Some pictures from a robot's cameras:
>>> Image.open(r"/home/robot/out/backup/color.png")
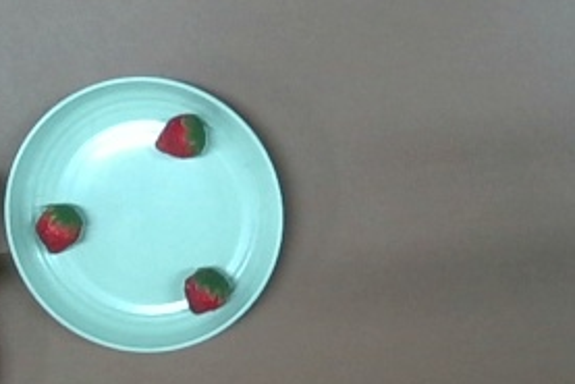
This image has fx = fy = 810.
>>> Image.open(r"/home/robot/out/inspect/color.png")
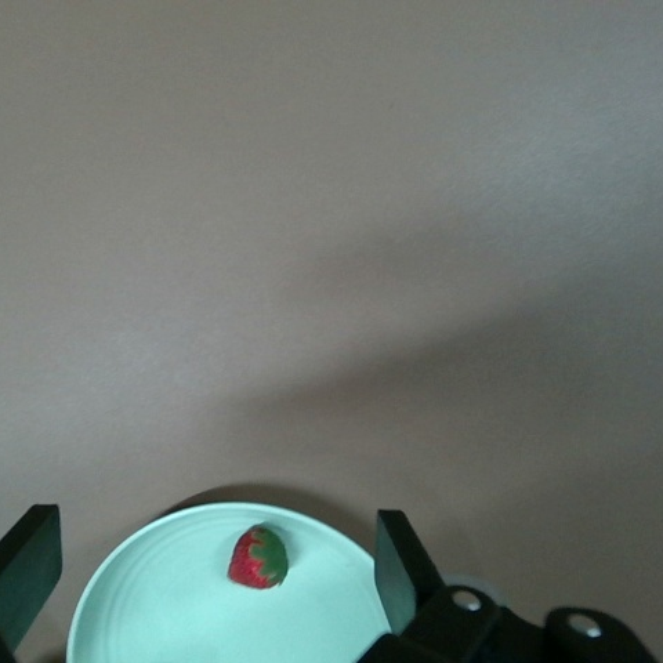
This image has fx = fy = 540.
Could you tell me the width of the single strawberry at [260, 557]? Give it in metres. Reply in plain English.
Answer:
Best guess: 0.030 m.
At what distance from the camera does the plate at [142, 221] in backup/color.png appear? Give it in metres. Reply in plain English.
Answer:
About 0.593 m from the camera.
